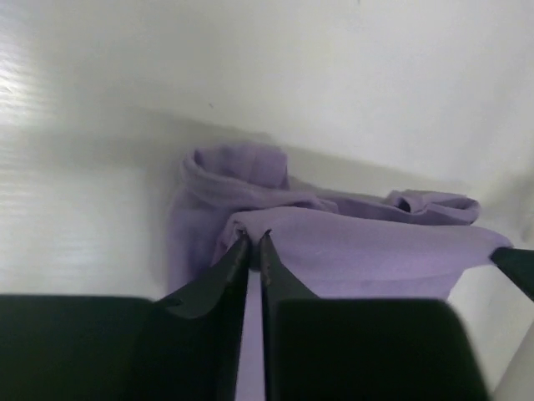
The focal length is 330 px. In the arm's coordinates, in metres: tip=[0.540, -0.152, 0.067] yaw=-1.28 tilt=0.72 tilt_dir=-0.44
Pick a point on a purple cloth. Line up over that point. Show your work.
Purple cloth: pixel (409, 244)
Where the gripper would land: (237, 226)
Offset right in the picture ≈ 0.124 m
Offset up in the picture ≈ -0.038 m
Picture right, in the arm's axes = (cos(yaw), sin(yaw)) = (cos(-1.28), sin(-1.28)) = (0.287, -0.958)
Picture up, in the arm's axes = (-sin(yaw), cos(yaw)) = (0.958, 0.287)
Move = offset right × picture right + offset up × picture up = 0.124 × (0.287, -0.958) + (-0.038) × (0.958, 0.287) = (-0.001, -0.130) m
Goal = tip + move = (0.540, -0.152) + (-0.001, -0.130) = (0.539, -0.282) m
Distance to move = √((-0.001)² + (-0.130)²) = 0.130 m
Lined up before moving (within 0.02 m)? 0.130 ≥ 0.02, so no
